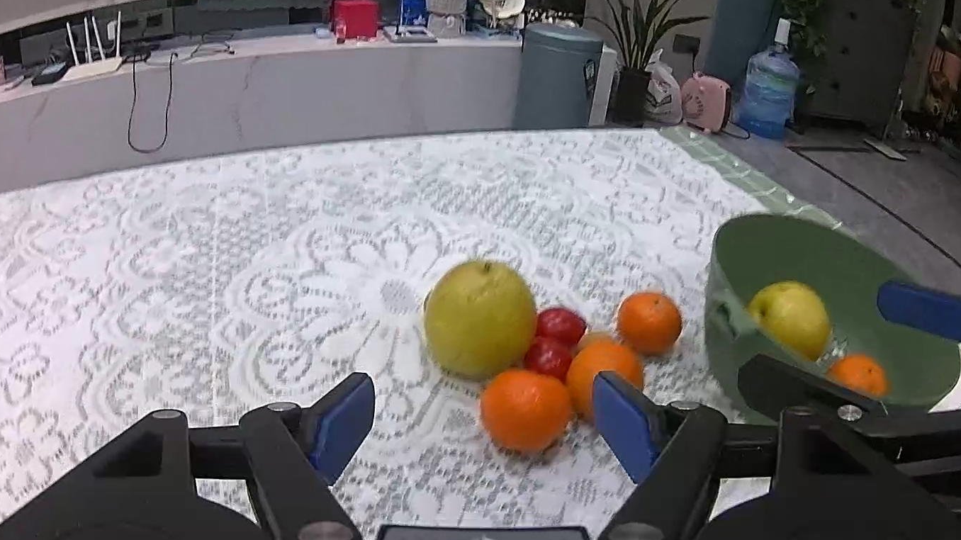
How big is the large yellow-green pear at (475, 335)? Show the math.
Real size: about 6.7 cm
Edge pixels: (468, 380), (489, 260)
Size in the image = sqrt((489 - 468)^2 + (380 - 260)^2) = 122 px
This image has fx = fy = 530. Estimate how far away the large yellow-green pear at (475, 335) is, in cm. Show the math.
Distance = focal length * real size / size in the image = 530 * 6.7 / 122 = 29.1 cm
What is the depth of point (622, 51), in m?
1.956
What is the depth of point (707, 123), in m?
2.105
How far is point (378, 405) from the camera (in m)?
0.281
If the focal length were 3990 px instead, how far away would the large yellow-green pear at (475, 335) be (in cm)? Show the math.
Distance = focal length * real size / size in the image = 3990 * 6.7 / 122 = 219.1 cm
